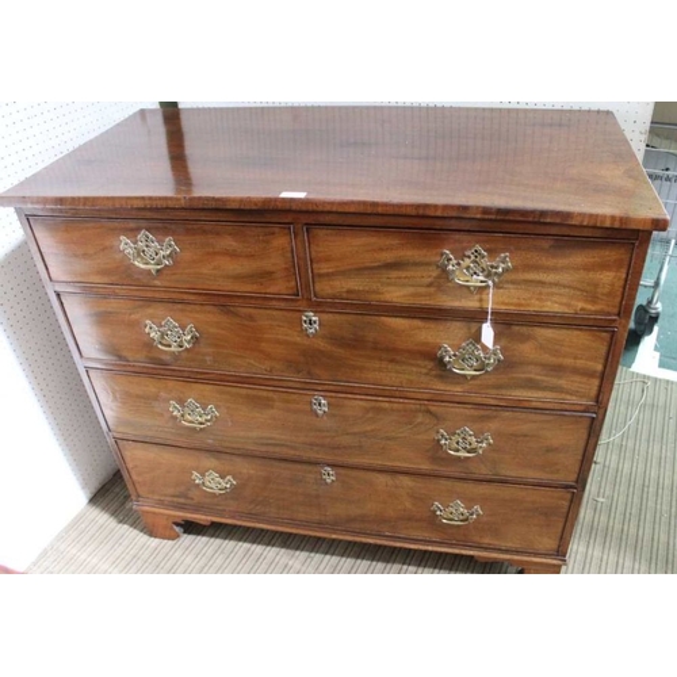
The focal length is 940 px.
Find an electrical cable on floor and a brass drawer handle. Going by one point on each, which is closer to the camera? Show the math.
Electrical cable on floor: pixel (634, 415), depth ≈ 223.5 cm
Brass drawer handle: pixel (474, 268), depth ≈ 140.9 cm
Comparison: 140.9 < 223.5
Answer: brass drawer handle
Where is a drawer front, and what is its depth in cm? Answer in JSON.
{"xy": [343, 348], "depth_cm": 155.4}
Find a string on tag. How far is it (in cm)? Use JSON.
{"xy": [488, 324], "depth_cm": 145.0}
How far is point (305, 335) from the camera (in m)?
1.554
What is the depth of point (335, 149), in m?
1.567
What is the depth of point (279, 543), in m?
1.973
